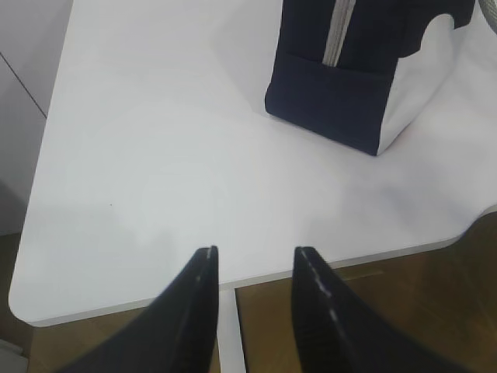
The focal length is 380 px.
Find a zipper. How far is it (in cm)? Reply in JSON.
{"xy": [335, 23], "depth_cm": 30.6}
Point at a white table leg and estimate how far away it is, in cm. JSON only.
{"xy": [231, 359], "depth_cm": 77.8}
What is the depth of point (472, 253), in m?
0.996
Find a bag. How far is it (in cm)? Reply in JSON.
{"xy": [361, 65], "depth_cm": 32.4}
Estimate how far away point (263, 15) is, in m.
0.556
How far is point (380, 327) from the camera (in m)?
0.075
